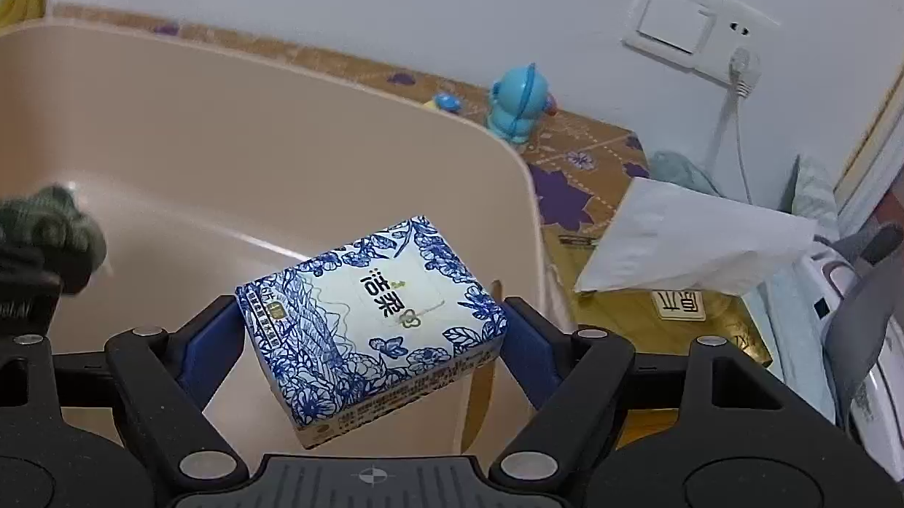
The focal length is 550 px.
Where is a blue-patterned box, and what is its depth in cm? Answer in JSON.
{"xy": [378, 321], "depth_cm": 12.6}
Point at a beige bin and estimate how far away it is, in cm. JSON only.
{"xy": [216, 166], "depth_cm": 30.0}
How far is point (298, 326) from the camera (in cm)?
12.5
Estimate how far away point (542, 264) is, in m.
0.184
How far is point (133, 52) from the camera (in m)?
0.270
